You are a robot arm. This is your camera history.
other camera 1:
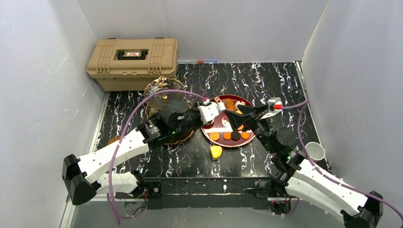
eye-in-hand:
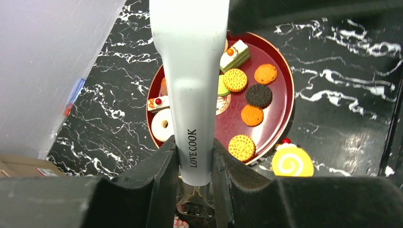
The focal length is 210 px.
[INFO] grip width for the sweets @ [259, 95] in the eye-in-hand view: 5 cm
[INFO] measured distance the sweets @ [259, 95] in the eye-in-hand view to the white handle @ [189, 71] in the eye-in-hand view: 34 cm
